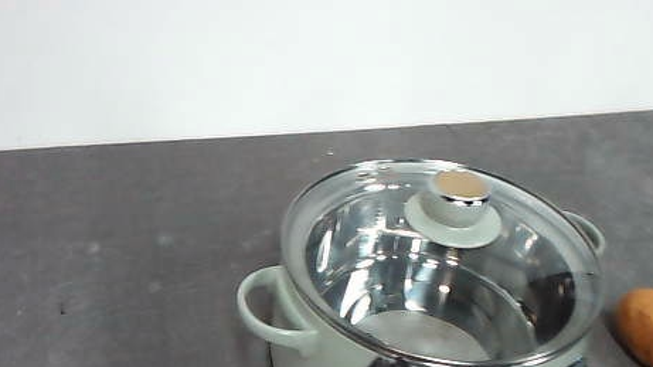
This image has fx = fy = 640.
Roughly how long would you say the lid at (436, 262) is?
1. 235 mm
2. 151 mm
1. 235 mm

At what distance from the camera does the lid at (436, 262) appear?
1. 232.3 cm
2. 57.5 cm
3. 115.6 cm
2. 57.5 cm

